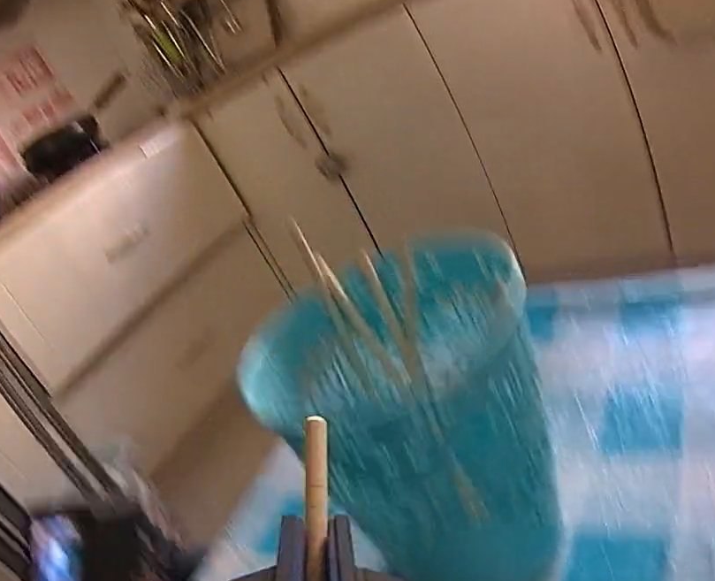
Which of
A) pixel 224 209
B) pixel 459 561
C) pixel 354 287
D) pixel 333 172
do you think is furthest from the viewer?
pixel 224 209

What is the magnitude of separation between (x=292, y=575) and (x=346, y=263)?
4.754 feet

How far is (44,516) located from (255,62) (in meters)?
1.246

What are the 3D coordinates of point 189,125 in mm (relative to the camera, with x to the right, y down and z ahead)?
(-458, -483, 1443)

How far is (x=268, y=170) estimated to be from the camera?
56.94 inches

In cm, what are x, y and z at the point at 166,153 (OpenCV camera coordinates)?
(-49.5, -38.2, 136.1)

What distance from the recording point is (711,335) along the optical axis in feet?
1.107

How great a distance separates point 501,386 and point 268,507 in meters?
0.277

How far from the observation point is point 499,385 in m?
0.188

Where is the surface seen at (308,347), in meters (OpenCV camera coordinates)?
(-0.025, 0.029, 0.276)

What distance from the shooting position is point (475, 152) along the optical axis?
3.794 feet

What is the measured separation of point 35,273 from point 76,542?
1021 mm

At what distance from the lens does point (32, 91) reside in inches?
63.25

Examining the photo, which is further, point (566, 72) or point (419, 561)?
point (566, 72)

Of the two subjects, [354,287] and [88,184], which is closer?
[354,287]

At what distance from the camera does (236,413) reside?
1.470 metres

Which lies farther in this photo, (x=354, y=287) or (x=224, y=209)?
(x=224, y=209)

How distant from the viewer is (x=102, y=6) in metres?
1.781

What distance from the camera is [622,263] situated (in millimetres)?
1128

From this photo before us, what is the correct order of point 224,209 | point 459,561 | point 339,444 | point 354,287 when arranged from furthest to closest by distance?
1. point 224,209
2. point 354,287
3. point 459,561
4. point 339,444

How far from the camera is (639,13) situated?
0.805 meters

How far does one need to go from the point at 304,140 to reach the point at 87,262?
0.601 meters

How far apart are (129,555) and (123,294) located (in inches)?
44.40
